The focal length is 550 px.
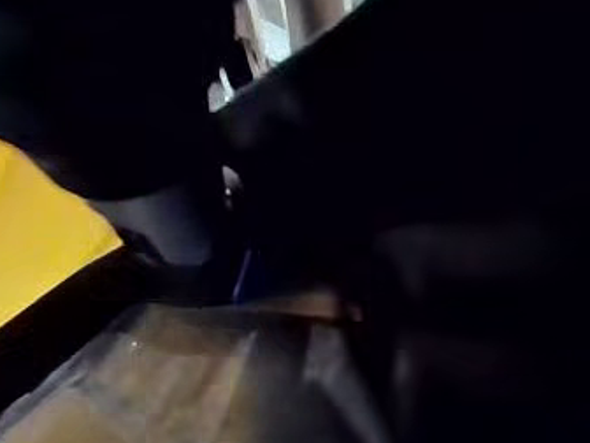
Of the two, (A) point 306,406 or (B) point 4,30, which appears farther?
(A) point 306,406

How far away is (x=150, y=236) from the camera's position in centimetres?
10.8

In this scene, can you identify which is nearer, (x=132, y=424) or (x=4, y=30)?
(x=4, y=30)

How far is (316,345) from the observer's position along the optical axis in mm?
105

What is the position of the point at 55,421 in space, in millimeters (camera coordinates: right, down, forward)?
(-44, 37, 105)

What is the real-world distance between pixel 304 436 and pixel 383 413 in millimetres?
14

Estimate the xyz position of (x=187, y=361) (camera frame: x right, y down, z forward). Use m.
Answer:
(-0.020, 0.027, 0.106)

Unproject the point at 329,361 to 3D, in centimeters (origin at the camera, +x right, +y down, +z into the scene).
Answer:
(0.7, 2.6, 10.3)

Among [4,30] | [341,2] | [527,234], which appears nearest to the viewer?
[4,30]

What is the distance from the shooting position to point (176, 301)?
0.357 feet

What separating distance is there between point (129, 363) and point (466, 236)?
6.9 cm

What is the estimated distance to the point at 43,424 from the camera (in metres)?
0.105

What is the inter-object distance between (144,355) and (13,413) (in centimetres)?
2.7

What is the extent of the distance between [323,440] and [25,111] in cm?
7.0

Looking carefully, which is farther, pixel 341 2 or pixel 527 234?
pixel 341 2

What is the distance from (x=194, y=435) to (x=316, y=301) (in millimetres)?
32

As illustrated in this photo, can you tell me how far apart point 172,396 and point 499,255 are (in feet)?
0.212

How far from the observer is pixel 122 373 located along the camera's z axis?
0.358 ft

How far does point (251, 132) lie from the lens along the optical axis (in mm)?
101

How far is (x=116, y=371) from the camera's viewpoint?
11.0 centimetres

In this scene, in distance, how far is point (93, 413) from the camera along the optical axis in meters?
0.104

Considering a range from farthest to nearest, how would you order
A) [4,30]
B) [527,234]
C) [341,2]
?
[341,2] > [527,234] > [4,30]

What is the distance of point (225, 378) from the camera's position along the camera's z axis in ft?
0.340
